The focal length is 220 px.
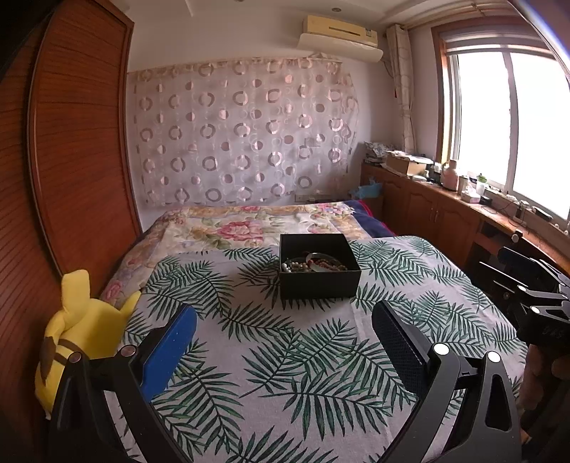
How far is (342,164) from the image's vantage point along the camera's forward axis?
7.079 feet

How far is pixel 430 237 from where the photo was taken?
138.8 centimetres

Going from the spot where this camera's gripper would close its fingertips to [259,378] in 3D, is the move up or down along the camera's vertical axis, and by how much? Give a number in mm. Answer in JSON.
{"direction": "down", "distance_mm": 127}

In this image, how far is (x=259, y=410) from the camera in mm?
187

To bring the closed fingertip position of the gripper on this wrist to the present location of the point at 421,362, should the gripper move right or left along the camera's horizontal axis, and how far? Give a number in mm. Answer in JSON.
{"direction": "right", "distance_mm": 50}

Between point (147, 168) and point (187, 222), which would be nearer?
point (187, 222)

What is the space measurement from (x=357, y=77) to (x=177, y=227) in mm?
2251

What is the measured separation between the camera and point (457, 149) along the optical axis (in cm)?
144.5

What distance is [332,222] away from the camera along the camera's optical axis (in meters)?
1.325

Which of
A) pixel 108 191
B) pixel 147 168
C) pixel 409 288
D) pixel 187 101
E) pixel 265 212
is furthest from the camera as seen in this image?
pixel 147 168

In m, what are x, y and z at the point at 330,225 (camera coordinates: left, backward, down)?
(-0.269, -1.290, -0.102)

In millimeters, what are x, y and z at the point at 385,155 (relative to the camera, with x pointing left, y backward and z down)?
(-1010, -1922, -872)

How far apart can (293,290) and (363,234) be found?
95.1cm

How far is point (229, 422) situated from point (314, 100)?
2.307 metres

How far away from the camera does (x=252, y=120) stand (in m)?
1.823

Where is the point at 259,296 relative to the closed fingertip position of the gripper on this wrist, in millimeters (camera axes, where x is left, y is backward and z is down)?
(41, -223, 55)

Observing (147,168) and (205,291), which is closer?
(205,291)

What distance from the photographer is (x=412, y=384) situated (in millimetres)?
61

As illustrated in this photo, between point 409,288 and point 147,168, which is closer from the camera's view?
point 409,288

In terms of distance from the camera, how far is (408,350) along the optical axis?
0.071m

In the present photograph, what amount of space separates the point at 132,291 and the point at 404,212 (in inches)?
75.47

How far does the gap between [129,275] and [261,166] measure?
64.78 inches

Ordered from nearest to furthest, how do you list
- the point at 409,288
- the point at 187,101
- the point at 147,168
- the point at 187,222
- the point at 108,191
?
the point at 409,288 → the point at 108,191 → the point at 187,222 → the point at 187,101 → the point at 147,168

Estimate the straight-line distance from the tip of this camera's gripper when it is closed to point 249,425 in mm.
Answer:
168

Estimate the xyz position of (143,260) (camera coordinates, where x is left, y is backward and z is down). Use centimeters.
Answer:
(62.4, -82.3, 7.9)

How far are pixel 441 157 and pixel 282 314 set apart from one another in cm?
208.4

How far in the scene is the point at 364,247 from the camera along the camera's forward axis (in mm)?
491
